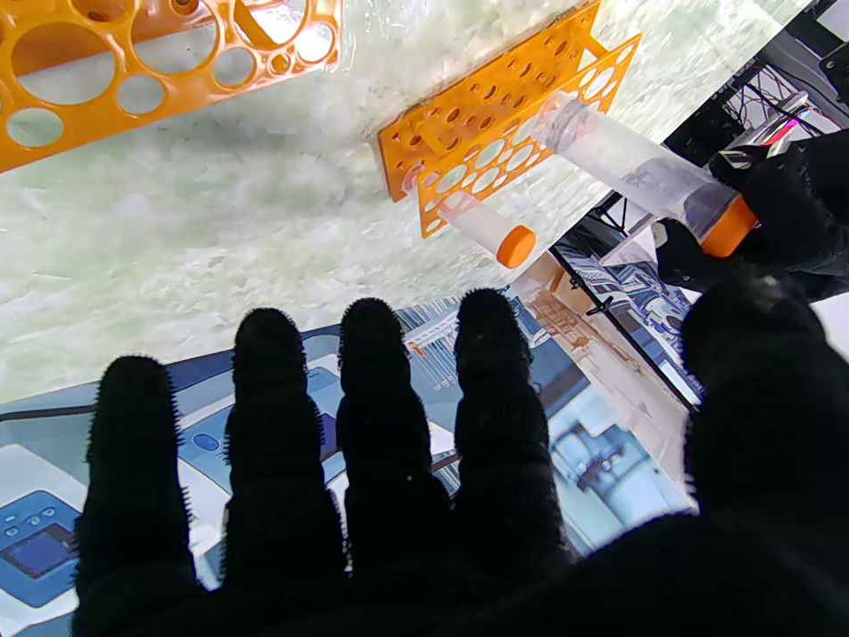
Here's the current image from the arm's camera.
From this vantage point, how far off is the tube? 241 millimeters
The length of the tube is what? 118 millimeters
